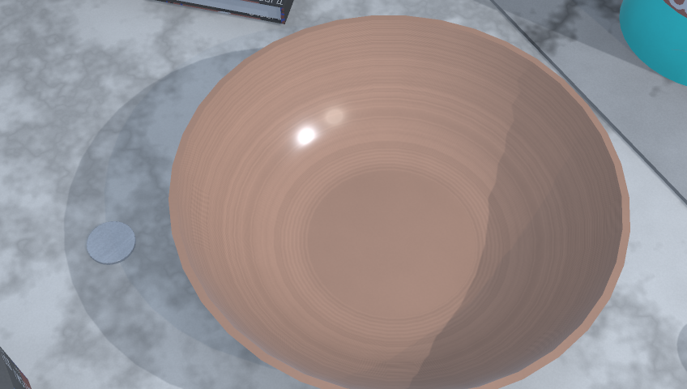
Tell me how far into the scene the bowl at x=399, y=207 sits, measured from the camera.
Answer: 38.4 cm.
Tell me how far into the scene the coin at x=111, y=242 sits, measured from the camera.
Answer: 37.4 cm.
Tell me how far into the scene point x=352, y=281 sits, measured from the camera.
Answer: 36.3 cm.
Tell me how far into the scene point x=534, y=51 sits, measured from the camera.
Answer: 44.3 cm.
